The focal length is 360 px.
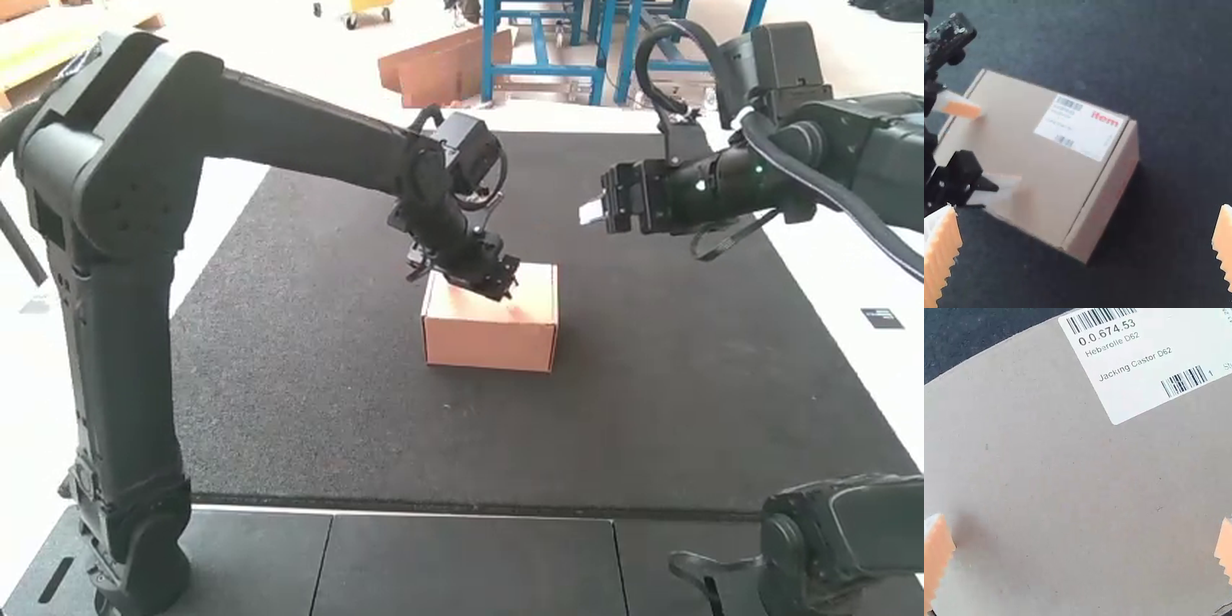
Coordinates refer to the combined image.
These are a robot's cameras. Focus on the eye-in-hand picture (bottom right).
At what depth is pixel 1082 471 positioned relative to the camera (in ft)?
0.40

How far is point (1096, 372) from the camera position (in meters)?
0.12

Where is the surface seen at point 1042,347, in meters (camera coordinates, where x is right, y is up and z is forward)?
(-0.013, 0.041, 0.123)

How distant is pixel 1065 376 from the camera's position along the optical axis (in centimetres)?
12.3

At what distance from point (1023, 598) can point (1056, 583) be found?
1.3 centimetres

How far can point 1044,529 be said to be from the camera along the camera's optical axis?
0.393 feet

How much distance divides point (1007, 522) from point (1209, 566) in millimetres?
77

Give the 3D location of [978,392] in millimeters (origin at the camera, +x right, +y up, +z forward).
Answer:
(-36, 25, 121)

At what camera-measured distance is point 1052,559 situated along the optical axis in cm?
11.9

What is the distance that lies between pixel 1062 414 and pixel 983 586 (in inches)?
2.70

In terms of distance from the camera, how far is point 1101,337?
124 mm

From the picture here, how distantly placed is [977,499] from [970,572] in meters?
0.03

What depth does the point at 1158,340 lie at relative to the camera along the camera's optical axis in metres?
0.12

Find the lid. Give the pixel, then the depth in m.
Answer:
[1077, 494], 0.121 m

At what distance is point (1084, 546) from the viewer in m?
0.12
